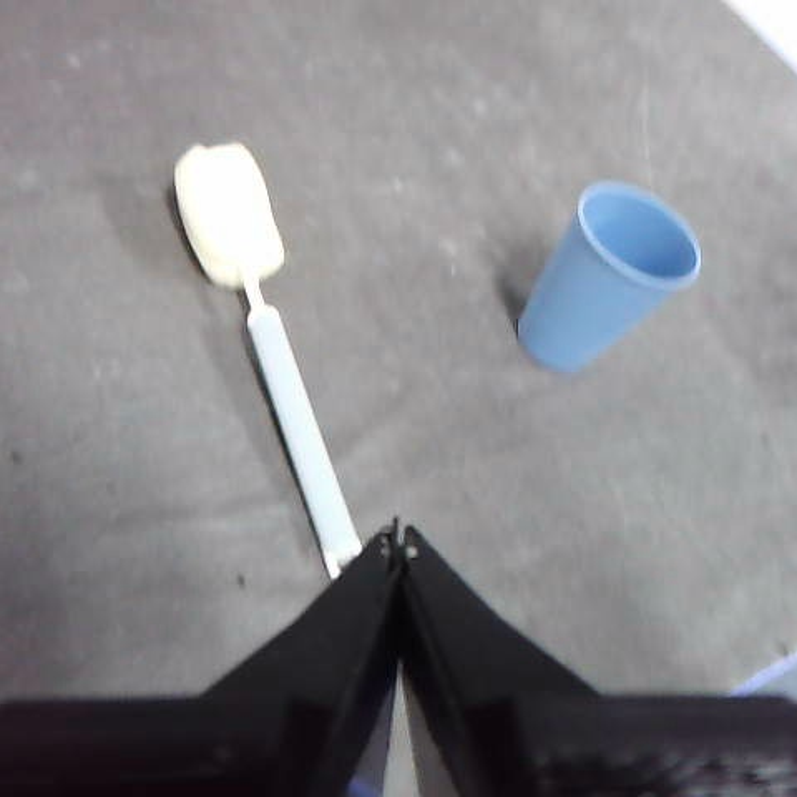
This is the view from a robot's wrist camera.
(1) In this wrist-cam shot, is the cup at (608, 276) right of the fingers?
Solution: Yes
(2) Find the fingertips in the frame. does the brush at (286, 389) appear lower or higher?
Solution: Higher
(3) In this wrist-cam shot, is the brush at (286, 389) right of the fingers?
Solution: No
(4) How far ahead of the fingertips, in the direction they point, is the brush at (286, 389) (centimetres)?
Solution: 27.2 cm
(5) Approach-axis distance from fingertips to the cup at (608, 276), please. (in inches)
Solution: 12.2 in
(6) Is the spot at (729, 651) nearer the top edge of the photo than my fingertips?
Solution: No
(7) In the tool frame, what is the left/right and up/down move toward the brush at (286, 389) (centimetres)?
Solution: Left: 6.1 cm, down: 6.7 cm
